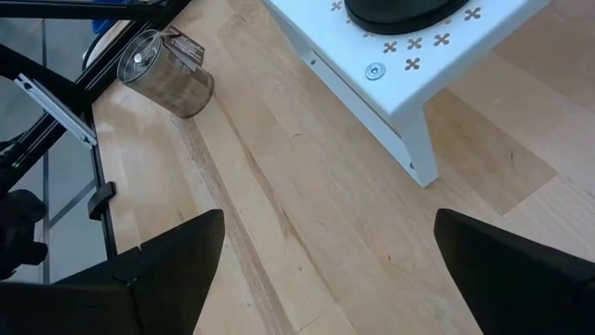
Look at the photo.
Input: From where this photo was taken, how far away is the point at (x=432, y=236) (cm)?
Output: Estimated at 23.3 cm.
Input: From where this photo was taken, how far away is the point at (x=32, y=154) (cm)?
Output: Estimated at 59.2 cm.
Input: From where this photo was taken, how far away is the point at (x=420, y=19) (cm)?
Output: Estimated at 13.5 cm.
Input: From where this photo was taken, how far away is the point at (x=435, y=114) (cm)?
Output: Estimated at 26.3 cm.
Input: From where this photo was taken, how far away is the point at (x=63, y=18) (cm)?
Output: Estimated at 46.6 cm.
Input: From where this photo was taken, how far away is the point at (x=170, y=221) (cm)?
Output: Estimated at 37.1 cm.
